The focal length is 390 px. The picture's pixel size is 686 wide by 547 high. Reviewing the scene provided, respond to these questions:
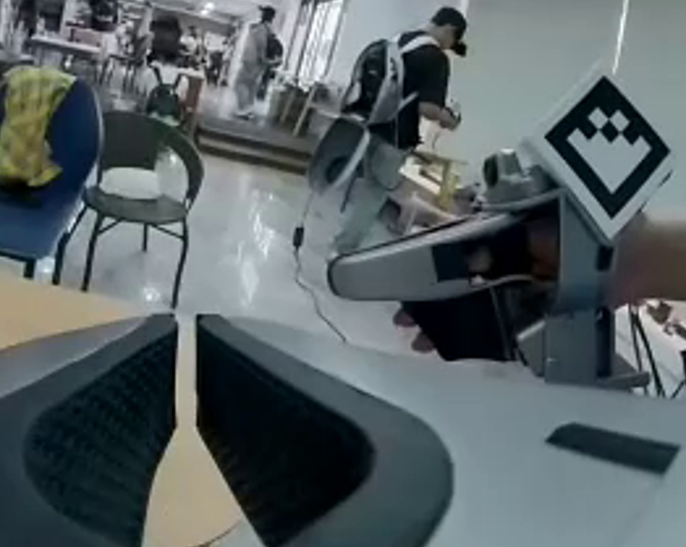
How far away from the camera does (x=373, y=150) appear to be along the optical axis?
2.020m

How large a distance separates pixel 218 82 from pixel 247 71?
373mm

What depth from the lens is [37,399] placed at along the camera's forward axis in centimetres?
6.1

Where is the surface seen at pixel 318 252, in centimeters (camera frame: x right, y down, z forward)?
(-15.7, -13.2, 265.2)

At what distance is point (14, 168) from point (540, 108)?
10.956 feet

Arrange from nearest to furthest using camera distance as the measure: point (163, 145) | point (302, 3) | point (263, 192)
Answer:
point (163, 145) < point (263, 192) < point (302, 3)

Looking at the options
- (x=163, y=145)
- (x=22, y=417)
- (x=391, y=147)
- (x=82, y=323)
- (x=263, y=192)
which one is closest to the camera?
(x=22, y=417)

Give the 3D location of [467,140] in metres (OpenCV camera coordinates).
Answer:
(1.139, -1.098, 3.498)

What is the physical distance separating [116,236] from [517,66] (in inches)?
126.92

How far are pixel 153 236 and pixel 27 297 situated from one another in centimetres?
134.9

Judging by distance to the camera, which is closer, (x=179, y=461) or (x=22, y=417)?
(x=22, y=417)

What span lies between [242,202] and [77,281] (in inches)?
65.77

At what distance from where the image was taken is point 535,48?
9.350ft

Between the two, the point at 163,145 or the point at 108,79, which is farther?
the point at 108,79

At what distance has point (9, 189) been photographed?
92.3 cm

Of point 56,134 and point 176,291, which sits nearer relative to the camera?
point 56,134

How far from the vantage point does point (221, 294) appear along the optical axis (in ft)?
5.932

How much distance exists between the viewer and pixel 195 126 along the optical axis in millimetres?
3647

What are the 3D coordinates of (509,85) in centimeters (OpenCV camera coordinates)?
(145.1, -141.2, 310.3)

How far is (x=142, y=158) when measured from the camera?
56.56 inches

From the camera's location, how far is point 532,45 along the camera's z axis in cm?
286.9

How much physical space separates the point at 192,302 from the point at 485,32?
11.015ft

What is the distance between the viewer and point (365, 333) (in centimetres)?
205.1
